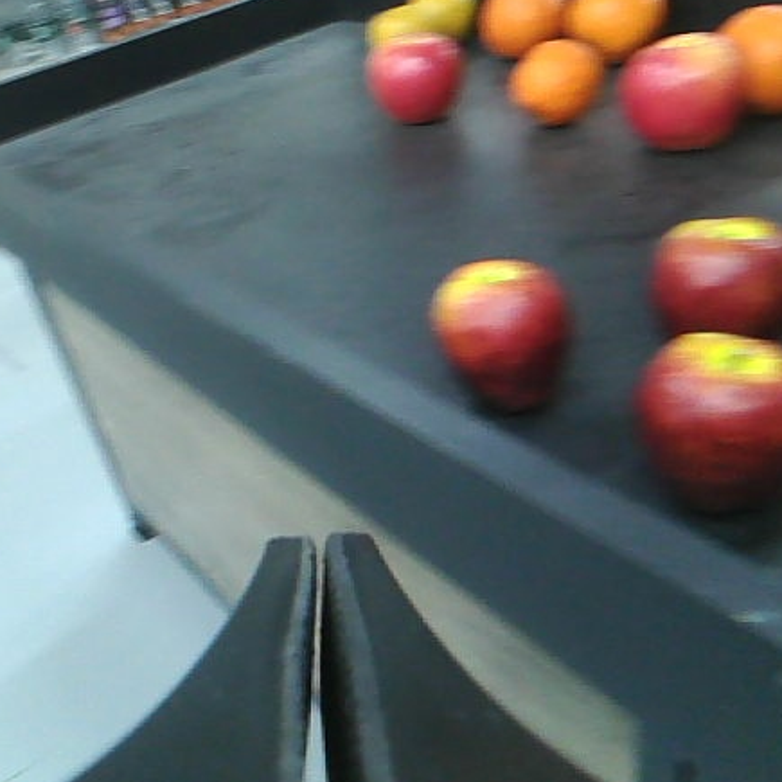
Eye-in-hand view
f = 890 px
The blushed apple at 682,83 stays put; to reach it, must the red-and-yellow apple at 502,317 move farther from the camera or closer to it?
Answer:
farther
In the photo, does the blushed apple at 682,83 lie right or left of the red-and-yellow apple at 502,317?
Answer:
right
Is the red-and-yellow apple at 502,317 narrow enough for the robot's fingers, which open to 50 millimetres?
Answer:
no
